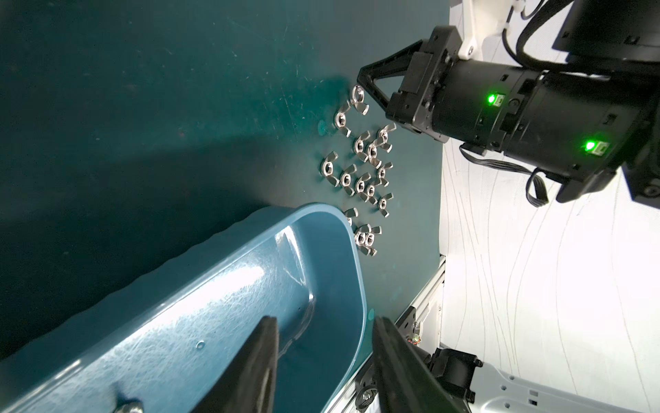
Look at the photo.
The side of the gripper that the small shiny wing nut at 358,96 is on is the right.
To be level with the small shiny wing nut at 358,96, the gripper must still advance 23 cm.
